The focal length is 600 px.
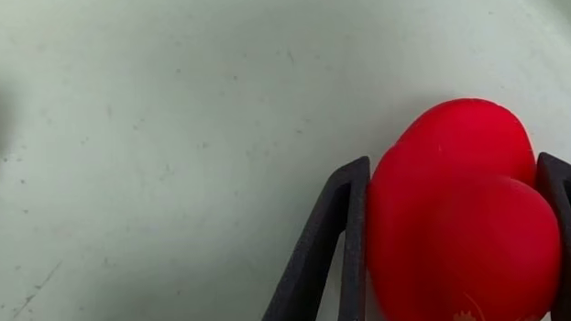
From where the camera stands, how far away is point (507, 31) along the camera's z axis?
15.0cm

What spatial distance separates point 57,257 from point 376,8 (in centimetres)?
9.1

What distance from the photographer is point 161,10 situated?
0.474ft

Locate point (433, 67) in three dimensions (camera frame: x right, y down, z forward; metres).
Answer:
(0.037, -0.023, 0.145)

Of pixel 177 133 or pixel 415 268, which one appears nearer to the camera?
pixel 415 268

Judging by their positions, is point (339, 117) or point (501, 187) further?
point (339, 117)

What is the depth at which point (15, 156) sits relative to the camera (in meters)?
0.131

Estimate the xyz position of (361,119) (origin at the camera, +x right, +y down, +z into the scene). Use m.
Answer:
(0.018, -0.009, 0.139)

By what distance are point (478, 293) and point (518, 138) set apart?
39mm

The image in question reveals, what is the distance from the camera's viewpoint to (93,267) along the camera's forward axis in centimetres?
12.5

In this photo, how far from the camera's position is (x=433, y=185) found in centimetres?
9.9

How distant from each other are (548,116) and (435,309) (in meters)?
0.076

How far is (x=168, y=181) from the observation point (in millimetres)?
131

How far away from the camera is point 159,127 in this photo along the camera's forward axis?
135mm

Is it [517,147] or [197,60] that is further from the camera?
[197,60]

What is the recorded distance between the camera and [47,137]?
133 mm

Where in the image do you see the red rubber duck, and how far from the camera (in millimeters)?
(465,238), 83 millimeters
